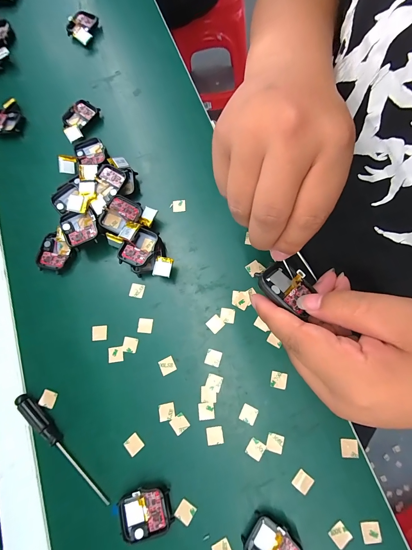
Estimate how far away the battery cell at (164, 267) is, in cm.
28.4
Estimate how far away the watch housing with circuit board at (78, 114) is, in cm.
35.5
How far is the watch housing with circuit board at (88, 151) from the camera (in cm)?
33.7
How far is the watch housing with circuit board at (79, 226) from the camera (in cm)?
29.2
